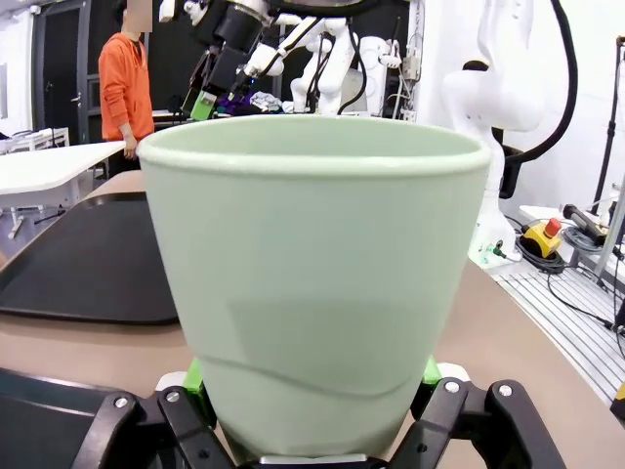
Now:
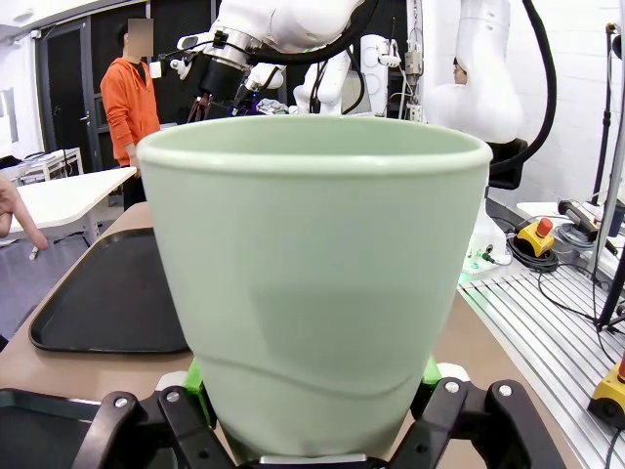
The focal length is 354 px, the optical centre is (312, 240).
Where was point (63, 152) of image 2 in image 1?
[52, 131]
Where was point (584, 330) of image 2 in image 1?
[596, 331]
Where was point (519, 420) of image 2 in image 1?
on the gripper
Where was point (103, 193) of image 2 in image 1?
[88, 163]
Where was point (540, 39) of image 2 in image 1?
[564, 32]
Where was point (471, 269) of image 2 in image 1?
[481, 264]
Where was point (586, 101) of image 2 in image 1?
[584, 115]
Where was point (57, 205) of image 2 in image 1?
[40, 172]
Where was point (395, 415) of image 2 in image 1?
on the gripper
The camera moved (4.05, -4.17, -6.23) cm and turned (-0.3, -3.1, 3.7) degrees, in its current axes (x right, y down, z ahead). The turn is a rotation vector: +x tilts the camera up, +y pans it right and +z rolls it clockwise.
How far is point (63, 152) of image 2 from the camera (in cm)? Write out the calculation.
Match in image 1: (52, 131)
Lens distortion: too large to triangulate
Estimated depth ≈ 319.0 cm
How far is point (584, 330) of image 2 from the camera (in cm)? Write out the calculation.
Match in image 1: (596, 331)
Lens distortion: too large to triangulate
Estimated depth ≈ 53.4 cm
